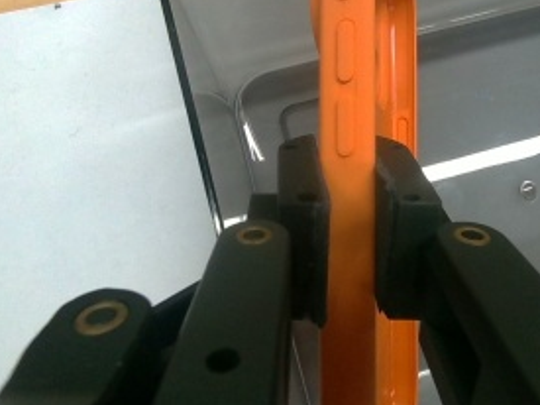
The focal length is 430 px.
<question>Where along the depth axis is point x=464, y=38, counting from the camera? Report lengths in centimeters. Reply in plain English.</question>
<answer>In this image, the depth of point x=464, y=38 is roughly 18.6 centimeters.</answer>
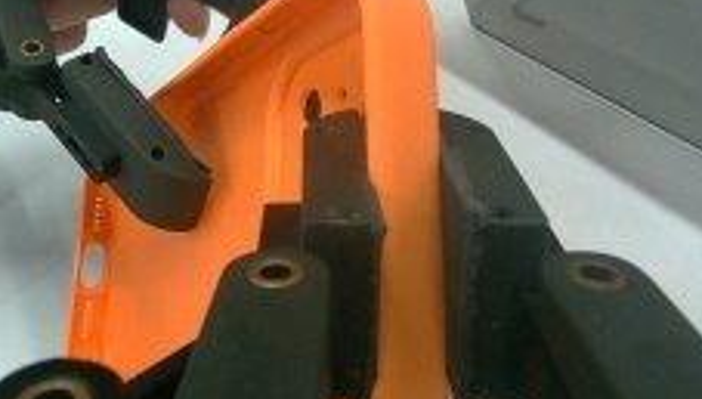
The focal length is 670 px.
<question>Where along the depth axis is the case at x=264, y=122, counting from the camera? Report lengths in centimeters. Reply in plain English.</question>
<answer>In this image, the depth of the case at x=264, y=122 is roughly 16.4 centimeters.</answer>
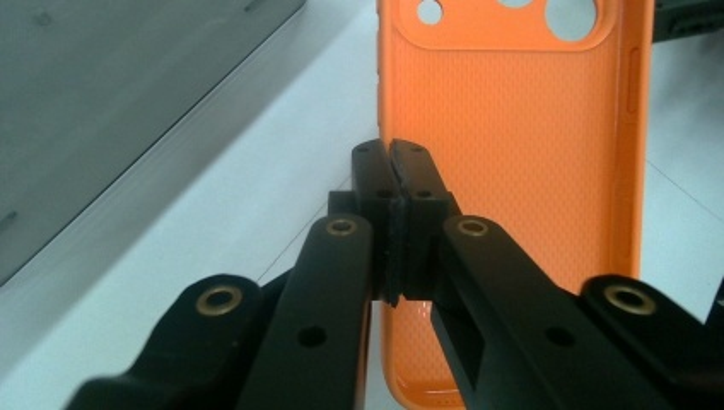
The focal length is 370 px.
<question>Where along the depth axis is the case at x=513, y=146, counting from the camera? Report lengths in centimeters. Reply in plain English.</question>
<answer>In this image, the depth of the case at x=513, y=146 is roughly 10.2 centimeters.</answer>
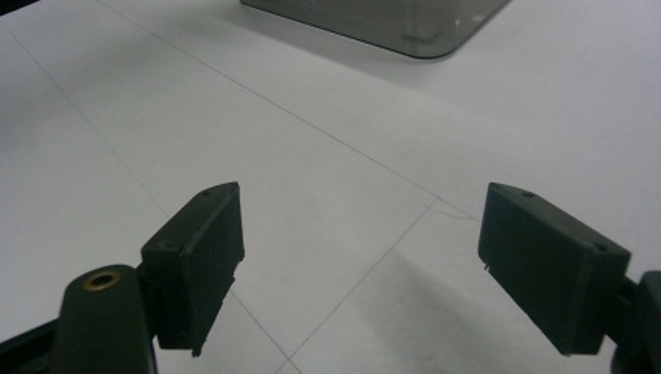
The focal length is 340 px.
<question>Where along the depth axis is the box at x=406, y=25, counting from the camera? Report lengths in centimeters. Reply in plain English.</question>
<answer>In this image, the depth of the box at x=406, y=25 is roughly 20.9 centimeters.</answer>
